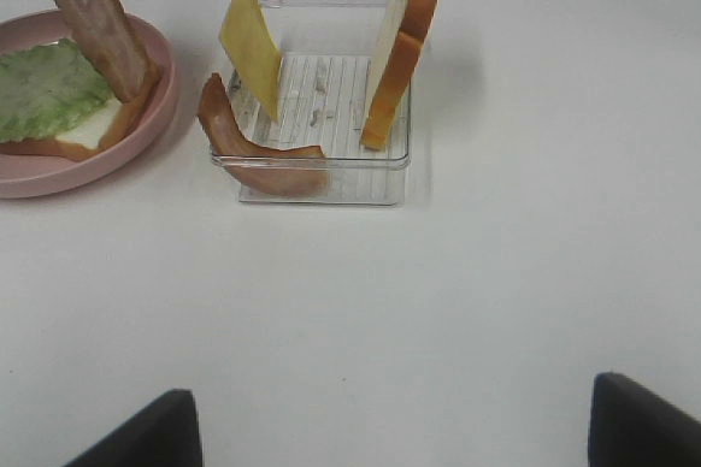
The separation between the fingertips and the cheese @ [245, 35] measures 40.5 centimetres.
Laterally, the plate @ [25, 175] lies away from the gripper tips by 25.6 centimetres left.
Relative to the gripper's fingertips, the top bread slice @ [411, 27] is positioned 2.2 centimetres right, 7.7 centimetres up and 30.4 centimetres forward.
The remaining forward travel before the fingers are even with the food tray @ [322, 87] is 42.5 centimetres.
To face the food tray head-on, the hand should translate 4.4 centimetres left and 3.2 centimetres up.
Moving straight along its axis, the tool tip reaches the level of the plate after 34.3 centimetres.
